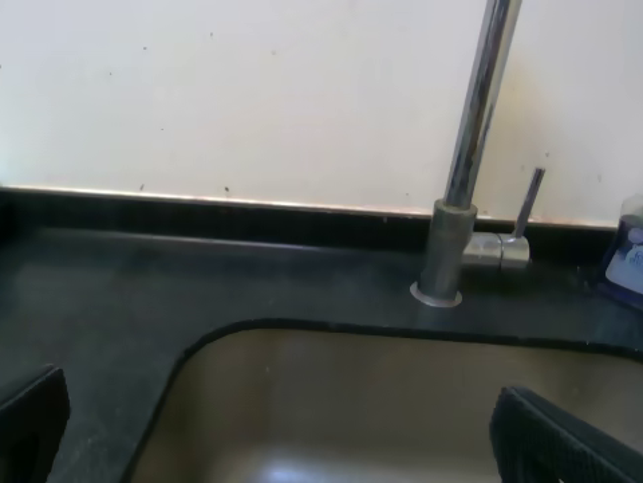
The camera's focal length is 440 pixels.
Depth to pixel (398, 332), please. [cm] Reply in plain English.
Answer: In camera coordinates, pixel (398, 332) has a depth of 38.7 cm.
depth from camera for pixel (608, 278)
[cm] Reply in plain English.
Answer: Pixel (608, 278) has a depth from the camera of 49.2 cm.
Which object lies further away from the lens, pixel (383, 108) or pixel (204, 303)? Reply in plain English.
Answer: Of the two, pixel (383, 108) and pixel (204, 303), the farther is pixel (383, 108).
